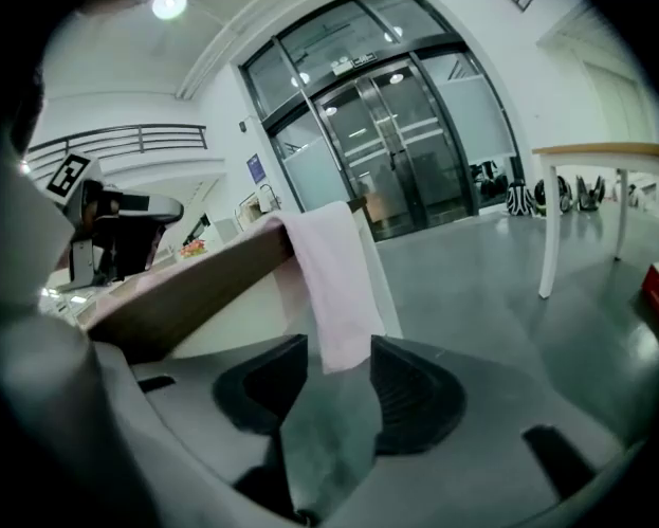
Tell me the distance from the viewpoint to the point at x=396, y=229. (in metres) The depth is 2.252 metres.
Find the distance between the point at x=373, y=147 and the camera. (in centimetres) Somewhere near 183.6 centimetres.
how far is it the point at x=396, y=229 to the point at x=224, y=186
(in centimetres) approx 332.4 centimetres
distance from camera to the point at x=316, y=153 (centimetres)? 218.7 centimetres, roughly.
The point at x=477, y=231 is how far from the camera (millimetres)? The camera is 1354 millimetres from the point at x=477, y=231.
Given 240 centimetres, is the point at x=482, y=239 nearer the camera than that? Yes.
